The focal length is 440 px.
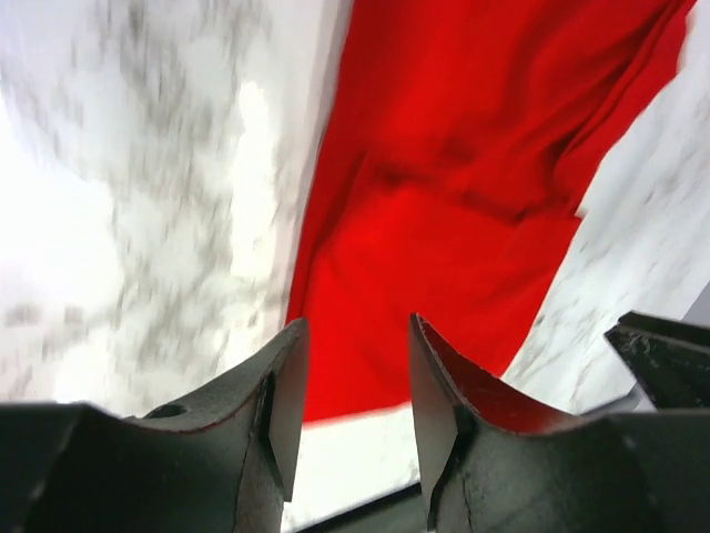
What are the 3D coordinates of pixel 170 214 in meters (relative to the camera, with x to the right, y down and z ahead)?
(-0.090, -0.025, 0.204)

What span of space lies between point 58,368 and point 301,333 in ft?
0.564

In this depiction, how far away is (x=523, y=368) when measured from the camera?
18.69 inches

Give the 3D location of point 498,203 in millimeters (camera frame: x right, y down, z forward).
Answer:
(95, -45, 300)

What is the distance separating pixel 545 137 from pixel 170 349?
267 mm

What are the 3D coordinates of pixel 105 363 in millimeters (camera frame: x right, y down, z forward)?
(-138, 51, 232)

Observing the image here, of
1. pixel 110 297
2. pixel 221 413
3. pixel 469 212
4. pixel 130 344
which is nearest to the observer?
pixel 221 413

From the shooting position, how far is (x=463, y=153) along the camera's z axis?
0.263m

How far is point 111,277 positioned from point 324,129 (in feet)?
0.413

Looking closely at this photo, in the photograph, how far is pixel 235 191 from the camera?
213 mm

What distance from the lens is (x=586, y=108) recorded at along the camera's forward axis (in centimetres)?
28.4

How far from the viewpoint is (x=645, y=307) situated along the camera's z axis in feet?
1.790

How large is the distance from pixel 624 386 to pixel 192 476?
2.599ft

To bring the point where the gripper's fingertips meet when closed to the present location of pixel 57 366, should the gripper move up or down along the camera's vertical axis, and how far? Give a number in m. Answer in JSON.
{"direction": "down", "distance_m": 0.032}

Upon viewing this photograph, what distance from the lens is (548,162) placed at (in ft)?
0.977

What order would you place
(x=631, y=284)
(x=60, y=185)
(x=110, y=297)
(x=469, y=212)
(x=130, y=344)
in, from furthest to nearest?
(x=631, y=284), (x=469, y=212), (x=130, y=344), (x=110, y=297), (x=60, y=185)

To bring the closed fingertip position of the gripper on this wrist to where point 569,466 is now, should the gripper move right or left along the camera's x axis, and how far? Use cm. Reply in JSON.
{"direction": "right", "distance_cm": 2.0}

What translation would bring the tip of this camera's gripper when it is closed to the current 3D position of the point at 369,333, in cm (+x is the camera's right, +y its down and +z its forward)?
(0.8, 2.8, 15.8)

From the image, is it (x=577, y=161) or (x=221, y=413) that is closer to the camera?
(x=221, y=413)

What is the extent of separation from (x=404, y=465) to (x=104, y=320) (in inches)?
14.47

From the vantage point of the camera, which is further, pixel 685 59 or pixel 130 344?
pixel 685 59

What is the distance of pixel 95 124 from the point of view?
0.560 feet

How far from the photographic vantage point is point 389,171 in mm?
245

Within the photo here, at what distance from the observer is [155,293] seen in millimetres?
223

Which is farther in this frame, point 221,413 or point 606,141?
point 606,141

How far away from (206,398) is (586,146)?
31.5 cm

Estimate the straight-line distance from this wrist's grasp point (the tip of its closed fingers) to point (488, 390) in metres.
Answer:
0.073
